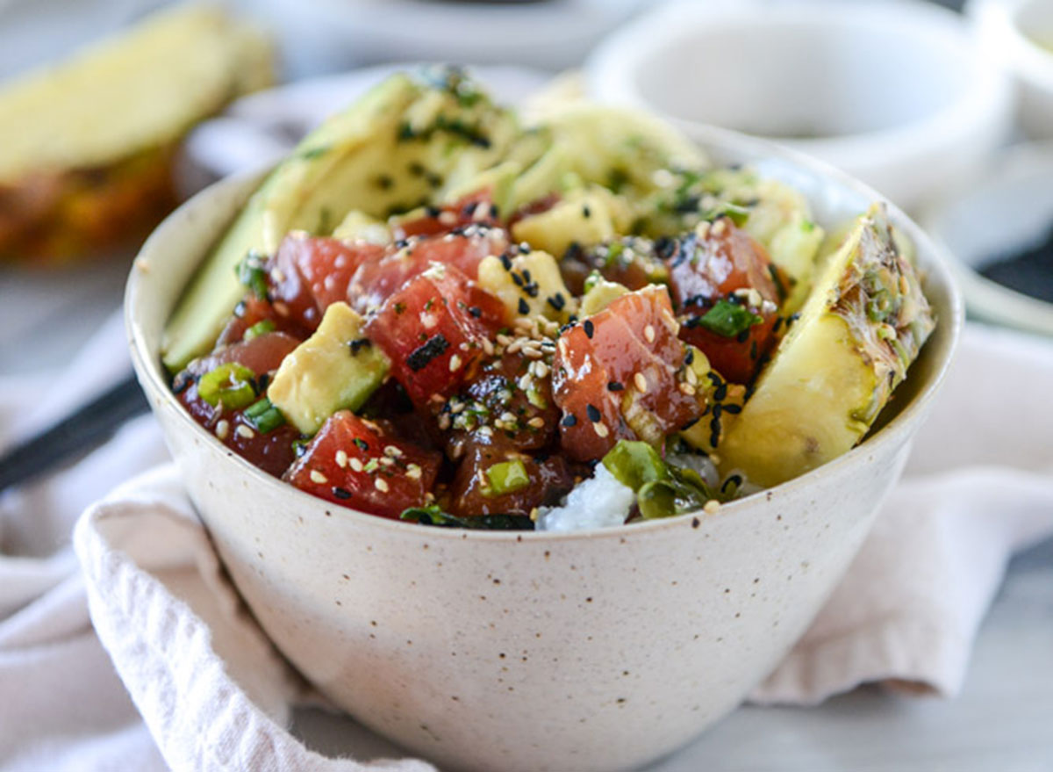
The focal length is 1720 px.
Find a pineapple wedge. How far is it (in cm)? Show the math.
Position in the image: (833, 361)
Edge pixels: (757, 483), (900, 251)
Apparent span = sqrt((900 - 757)^2 + (483 - 251)^2) = 273 px
Actual span: about 4.7 cm
Distance = focal length * actual span / apparent span = 1720 * 4.7 / 273 = 29.6 cm
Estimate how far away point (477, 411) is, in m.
0.298
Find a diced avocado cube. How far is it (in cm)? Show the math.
Position in the image: (328, 371)
Edge pixels: (286, 418), (361, 318)
Apparent span = sqrt((361 - 286)^2 + (418 - 318)^2) = 125 px
Actual span: about 2.2 cm
Distance = focal length * actual span / apparent span = 1720 * 2.2 / 125 = 30.3 cm
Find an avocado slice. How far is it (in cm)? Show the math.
Position in the image: (347, 179)
Edge pixels: (161, 344), (477, 90)
Apparent span = sqrt((477 - 161)^2 + (344 - 90)^2) = 405 px
Actual span: about 8.5 cm
Distance = focal length * actual span / apparent span = 1720 * 8.5 / 405 = 36.1 cm
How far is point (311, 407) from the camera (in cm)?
29.9
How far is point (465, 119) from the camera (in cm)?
36.6
